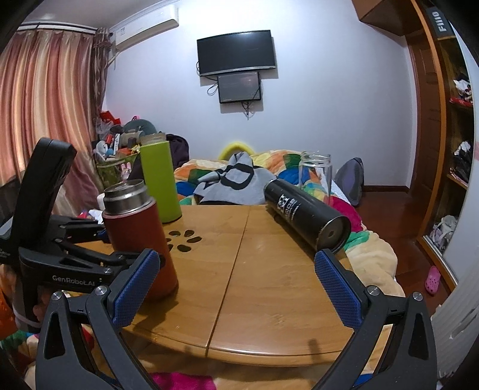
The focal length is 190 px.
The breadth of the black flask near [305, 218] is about 6 centimetres.
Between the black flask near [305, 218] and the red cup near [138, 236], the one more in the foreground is the red cup.
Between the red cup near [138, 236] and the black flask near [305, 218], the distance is 21 centimetres.
